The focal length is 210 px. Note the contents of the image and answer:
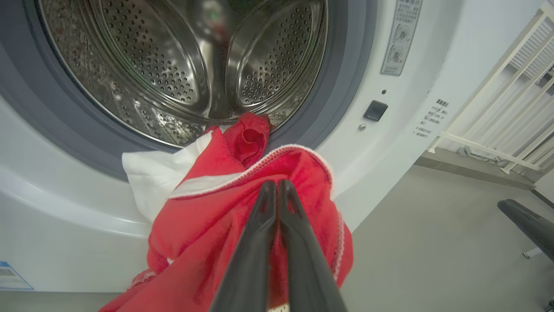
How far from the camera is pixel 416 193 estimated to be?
1145 mm

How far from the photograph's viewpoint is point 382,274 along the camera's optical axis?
665mm

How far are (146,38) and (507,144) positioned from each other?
2.492 metres

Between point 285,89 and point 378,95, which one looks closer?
point 378,95

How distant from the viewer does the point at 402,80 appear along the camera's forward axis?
227 mm

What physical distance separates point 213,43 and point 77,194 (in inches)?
16.34

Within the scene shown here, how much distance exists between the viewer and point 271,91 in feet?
1.838

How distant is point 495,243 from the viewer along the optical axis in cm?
101.5

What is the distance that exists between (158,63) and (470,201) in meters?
1.761

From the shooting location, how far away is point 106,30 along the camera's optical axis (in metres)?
0.439

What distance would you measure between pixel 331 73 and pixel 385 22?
0.064m

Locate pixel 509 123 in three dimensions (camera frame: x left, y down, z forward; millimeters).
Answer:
(-1742, -339, 1493)

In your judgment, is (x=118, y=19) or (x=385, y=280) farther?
(x=385, y=280)

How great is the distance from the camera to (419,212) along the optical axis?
3.355 ft

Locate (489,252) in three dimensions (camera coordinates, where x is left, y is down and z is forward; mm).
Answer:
(-995, 396, 942)

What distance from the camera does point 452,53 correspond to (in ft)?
0.646

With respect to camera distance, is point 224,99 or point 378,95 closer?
point 378,95
